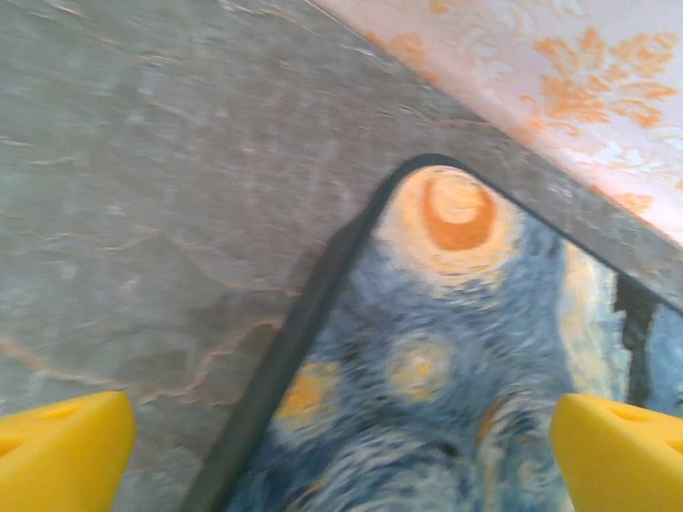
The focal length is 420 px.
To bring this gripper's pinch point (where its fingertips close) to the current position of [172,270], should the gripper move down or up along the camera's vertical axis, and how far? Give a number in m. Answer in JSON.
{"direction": "up", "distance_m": 0.030}

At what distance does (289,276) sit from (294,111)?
6.9cm

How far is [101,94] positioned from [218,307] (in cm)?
9.1

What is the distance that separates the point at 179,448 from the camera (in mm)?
145

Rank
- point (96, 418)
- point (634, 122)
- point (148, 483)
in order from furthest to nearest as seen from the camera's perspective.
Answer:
point (634, 122) > point (148, 483) > point (96, 418)

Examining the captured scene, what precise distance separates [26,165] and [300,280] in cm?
10.5

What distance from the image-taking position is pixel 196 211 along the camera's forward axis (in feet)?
0.519

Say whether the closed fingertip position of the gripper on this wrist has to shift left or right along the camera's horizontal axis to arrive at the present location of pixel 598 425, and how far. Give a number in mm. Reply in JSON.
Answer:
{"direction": "right", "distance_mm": 48}

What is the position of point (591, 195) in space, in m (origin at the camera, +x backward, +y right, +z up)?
(-0.205, 0.126, 0.030)

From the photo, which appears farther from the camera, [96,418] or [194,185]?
[194,185]

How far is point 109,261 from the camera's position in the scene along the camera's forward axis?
0.148 m

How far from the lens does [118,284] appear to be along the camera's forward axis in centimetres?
14.8

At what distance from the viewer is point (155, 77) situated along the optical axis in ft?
0.531

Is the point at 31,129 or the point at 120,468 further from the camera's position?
the point at 31,129

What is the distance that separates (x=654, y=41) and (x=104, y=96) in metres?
0.199

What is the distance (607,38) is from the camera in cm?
15.1

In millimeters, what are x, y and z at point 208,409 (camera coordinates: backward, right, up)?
(-149, -46, -54)

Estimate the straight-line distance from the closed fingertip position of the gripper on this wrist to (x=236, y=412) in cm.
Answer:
7.2

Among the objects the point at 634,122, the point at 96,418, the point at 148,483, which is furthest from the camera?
the point at 634,122

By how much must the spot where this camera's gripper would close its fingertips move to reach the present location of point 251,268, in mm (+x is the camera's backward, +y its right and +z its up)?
(-67, -34, 30)

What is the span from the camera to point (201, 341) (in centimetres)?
15.2

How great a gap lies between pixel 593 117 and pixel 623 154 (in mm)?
25

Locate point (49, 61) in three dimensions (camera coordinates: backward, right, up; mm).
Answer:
(-154, -106, 72)

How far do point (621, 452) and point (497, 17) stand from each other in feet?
0.519

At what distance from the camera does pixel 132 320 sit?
0.147m

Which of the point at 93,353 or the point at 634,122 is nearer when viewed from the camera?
the point at 93,353

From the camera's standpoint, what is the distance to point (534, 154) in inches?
7.87
